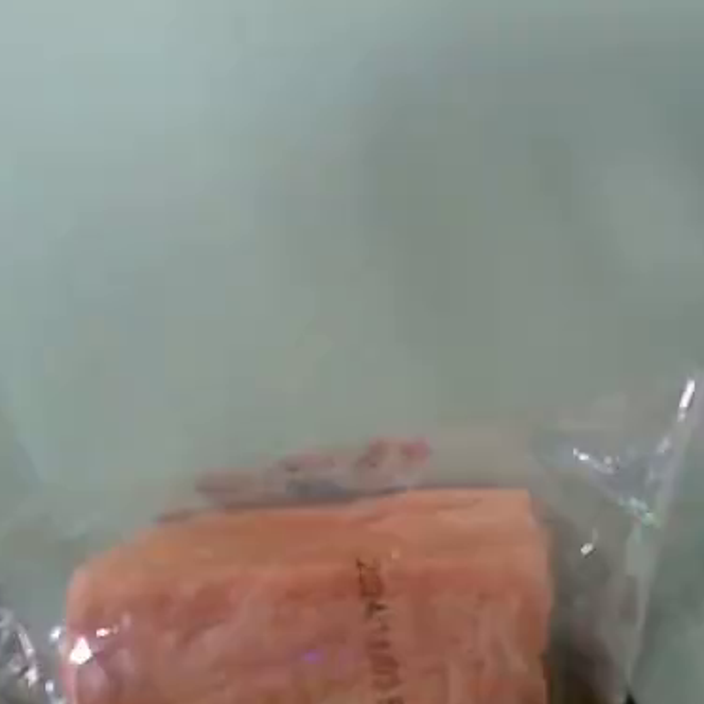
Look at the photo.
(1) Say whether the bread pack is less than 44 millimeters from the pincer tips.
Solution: no
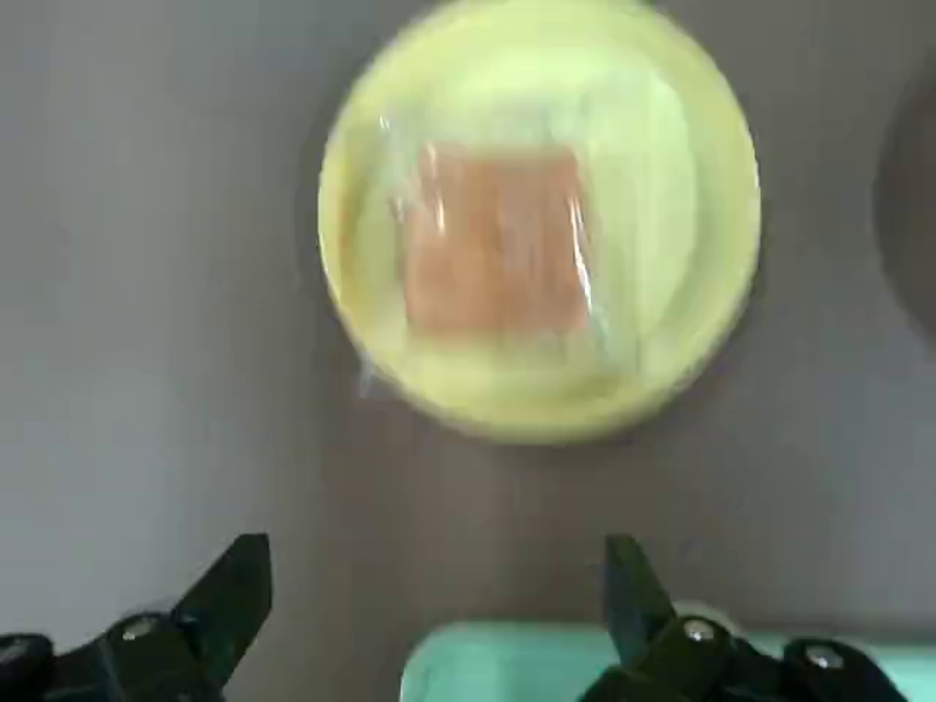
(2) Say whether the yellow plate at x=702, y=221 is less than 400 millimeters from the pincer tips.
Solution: yes
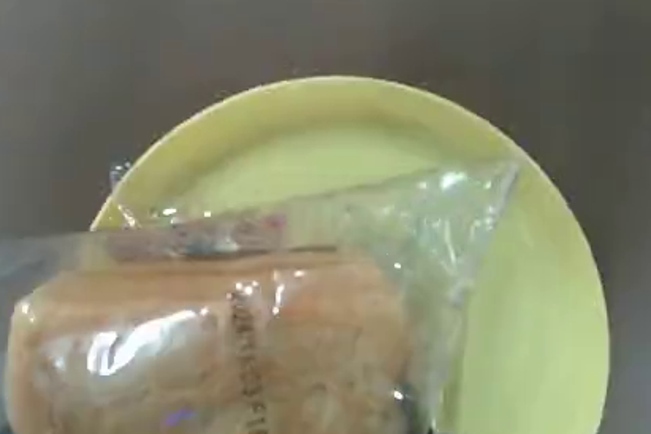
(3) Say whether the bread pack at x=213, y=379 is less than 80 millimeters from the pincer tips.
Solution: yes
